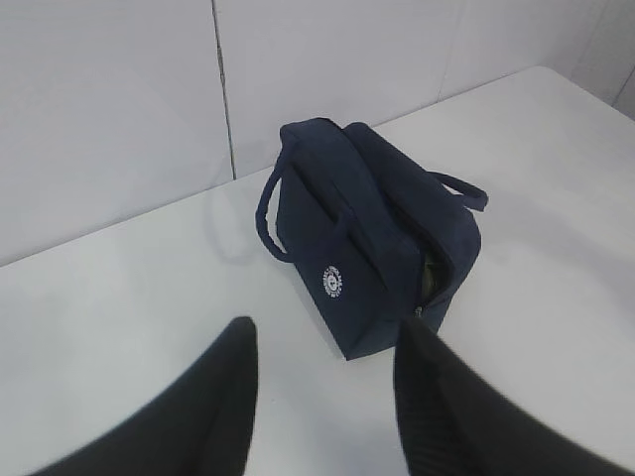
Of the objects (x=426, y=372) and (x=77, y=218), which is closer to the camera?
(x=426, y=372)

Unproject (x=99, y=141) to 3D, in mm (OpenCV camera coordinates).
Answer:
(-237, -88, 535)

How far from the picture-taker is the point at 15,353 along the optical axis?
526 millimetres

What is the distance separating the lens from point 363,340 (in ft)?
1.645

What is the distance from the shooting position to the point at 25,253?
59.3 cm

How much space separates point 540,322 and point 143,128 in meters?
0.509

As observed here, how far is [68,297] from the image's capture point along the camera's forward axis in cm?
57.2

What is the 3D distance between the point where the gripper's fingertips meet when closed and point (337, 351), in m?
0.437

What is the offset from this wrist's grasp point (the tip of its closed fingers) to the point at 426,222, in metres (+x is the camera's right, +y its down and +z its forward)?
(0.095, -0.035, 0.319)

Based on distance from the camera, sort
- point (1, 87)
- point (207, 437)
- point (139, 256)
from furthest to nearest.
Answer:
point (139, 256) > point (1, 87) > point (207, 437)

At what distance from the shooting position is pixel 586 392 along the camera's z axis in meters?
0.526

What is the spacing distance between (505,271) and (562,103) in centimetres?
40.3

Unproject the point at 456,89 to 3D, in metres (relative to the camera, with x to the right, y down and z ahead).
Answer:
(0.238, -0.226, 0.838)

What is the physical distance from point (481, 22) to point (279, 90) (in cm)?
34.9

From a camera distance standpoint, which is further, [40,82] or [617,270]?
[617,270]

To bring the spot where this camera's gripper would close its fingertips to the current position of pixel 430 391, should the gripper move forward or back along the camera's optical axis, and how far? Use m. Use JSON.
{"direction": "back", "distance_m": 0.032}

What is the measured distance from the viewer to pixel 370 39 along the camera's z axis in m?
0.644

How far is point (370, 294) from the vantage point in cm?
45.3

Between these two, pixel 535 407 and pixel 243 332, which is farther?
pixel 535 407

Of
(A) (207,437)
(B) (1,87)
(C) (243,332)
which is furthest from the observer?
(B) (1,87)

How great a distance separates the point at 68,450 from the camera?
467 mm

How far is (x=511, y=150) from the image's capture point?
2.538 ft

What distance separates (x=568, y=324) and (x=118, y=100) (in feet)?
1.843

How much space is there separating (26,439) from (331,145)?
0.407 m

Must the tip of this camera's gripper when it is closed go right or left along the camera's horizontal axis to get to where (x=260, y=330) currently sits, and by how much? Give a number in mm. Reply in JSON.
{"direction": "left", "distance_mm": 68}

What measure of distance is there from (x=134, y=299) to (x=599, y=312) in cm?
55.2

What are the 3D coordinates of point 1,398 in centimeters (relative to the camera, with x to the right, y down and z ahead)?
(-31.8, 17.7, 49.5)
